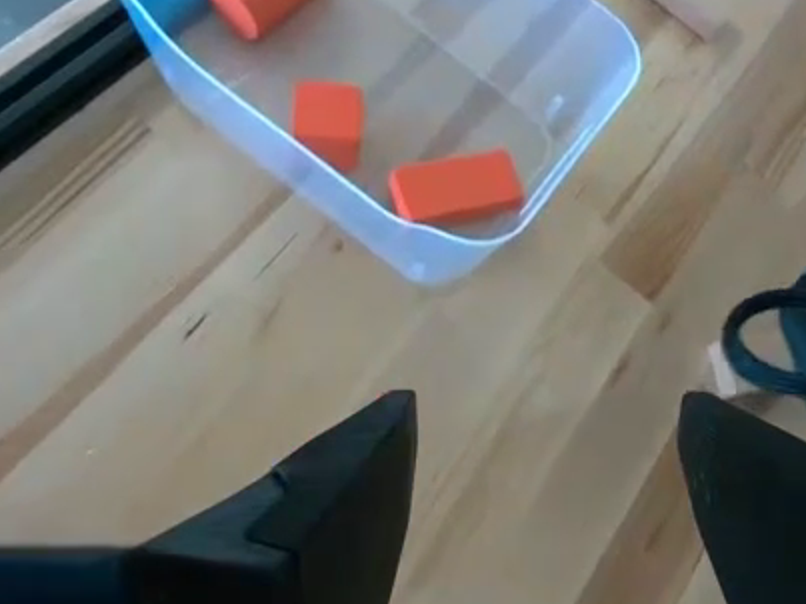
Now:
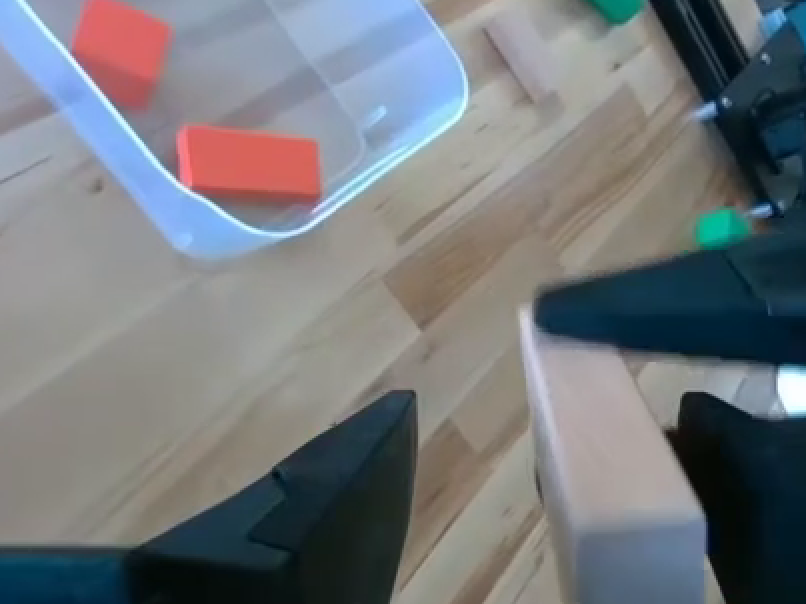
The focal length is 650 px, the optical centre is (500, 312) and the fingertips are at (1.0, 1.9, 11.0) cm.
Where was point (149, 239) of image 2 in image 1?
[388, 279]
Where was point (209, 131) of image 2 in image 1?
[413, 168]
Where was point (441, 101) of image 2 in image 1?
[613, 71]
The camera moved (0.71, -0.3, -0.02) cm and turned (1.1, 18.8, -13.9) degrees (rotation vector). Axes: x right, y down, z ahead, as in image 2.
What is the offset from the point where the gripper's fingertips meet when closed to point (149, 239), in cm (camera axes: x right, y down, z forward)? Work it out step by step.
In image 1: (388, 279)
Lens distortion: small, but the parallax is too slight for a reliable depth
Depth by eye ≈ 28.0 cm
Right of the camera ≈ -15.3 cm
Down from the camera ≈ -3.2 cm
From the fingertips = (right, down, depth) - fingertips = (-15.3, -3.2, 28.0) - (1.0, 1.9, 11.0) = (-16.3, -5.1, 17.0) cm
Would closing now pinch that exact spot? no
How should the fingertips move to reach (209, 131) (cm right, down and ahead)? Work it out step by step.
In image 1: (413, 168)
Lens distortion: small, but the parallax is too slight for a reliable depth
Depth by eye ≈ 28.7 cm
Right of the camera ≈ -13.0 cm
Down from the camera ≈ -8.1 cm
From the fingertips = (right, down, depth) - fingertips = (-13.0, -8.1, 28.7) - (1.0, 1.9, 11.0) = (-14.0, -10.0, 17.7) cm
Would closing now pinch that exact spot? no
